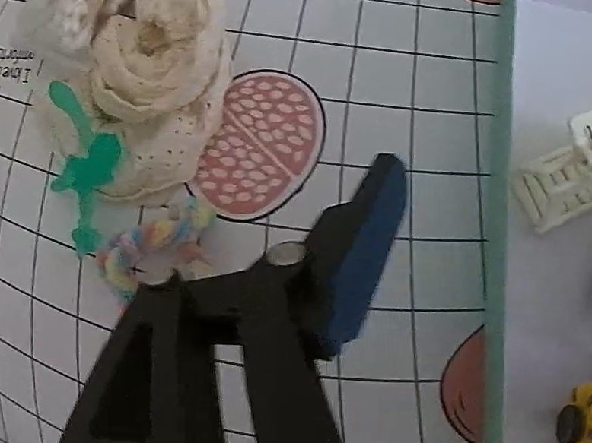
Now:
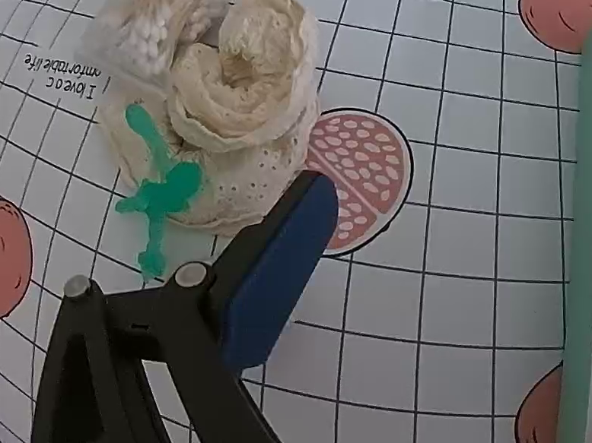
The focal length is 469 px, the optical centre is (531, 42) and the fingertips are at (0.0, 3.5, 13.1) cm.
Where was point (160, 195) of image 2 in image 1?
[85, 169]
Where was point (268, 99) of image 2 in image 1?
[178, 64]
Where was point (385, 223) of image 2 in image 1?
[299, 185]
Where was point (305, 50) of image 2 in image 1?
[211, 12]
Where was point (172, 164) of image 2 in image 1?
[93, 137]
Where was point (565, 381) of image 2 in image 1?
[488, 345]
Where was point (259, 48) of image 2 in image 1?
[169, 14]
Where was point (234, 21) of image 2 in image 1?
out of view
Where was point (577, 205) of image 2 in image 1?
[494, 160]
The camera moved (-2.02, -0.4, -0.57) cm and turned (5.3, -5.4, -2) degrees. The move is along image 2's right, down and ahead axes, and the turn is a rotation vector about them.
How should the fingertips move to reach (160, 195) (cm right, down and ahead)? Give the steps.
Match in image 1: (85, 169)
Lens distortion: too large to triangulate
Depth ≈ 12.5 cm
Right of the camera ≈ -13.6 cm
Down from the camera ≈ 5.6 cm
From the fingertips = (right, down, depth) - fingertips = (-13.6, 5.6, 12.5) - (0.0, 3.5, 13.1) = (-13.6, 2.1, -0.6) cm
If I closed now, would that point be between the fingertips? no
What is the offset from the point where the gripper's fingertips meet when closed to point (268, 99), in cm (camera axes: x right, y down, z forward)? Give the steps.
Match in image 1: (178, 64)
Lens distortion: too large to triangulate
Depth ≈ 15.5 cm
Right of the camera ≈ -9.9 cm
Down from the camera ≈ 2.1 cm
From the fingertips = (right, down, depth) - fingertips = (-9.9, 2.1, 15.5) - (0.0, 3.5, 13.1) = (-9.9, -1.4, 2.4) cm
If I closed now, would that point be between the fingertips? no
